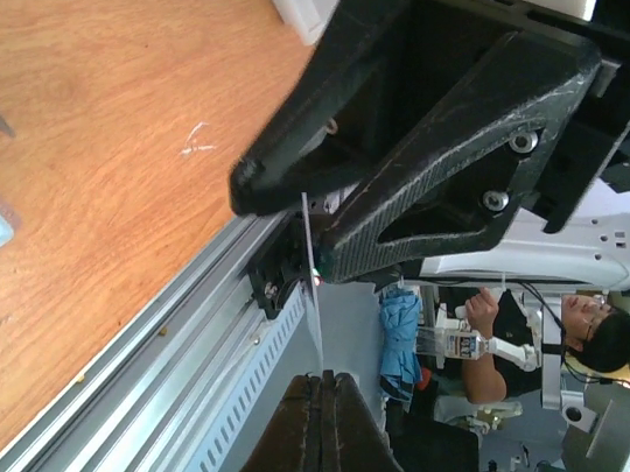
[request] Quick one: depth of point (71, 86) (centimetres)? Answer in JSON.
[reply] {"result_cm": 25.2}
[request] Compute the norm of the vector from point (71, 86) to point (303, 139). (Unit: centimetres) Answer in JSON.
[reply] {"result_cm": 19.1}
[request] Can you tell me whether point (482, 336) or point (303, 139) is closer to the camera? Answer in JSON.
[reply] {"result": "point (303, 139)"}
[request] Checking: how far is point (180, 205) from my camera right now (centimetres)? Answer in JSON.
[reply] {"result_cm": 34.1}
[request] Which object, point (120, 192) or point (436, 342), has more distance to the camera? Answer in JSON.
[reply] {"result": "point (436, 342)"}
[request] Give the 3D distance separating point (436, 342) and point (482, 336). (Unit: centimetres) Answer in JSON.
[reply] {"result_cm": 10.3}
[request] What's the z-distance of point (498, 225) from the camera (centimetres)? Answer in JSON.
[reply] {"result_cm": 14.2}
